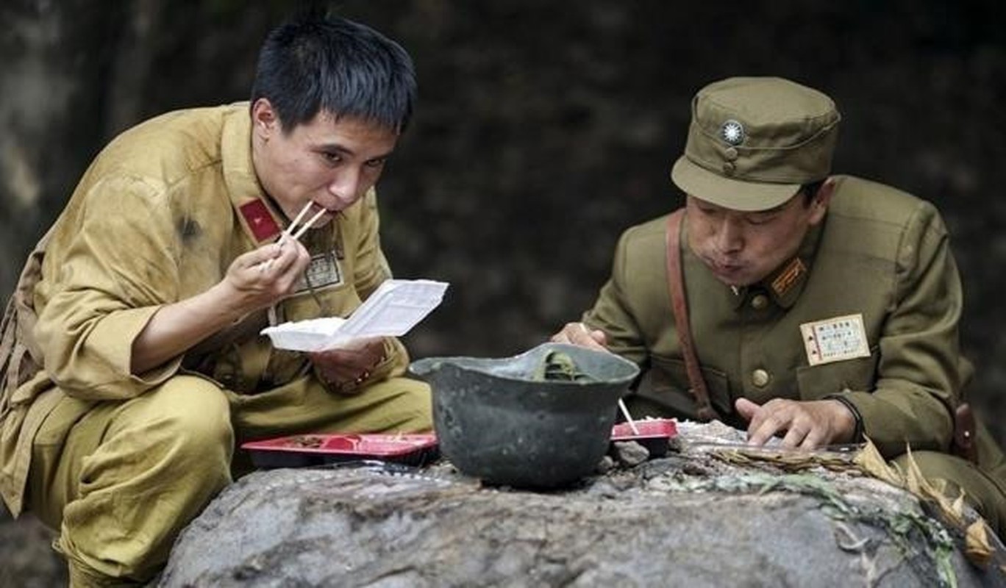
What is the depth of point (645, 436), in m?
9.81
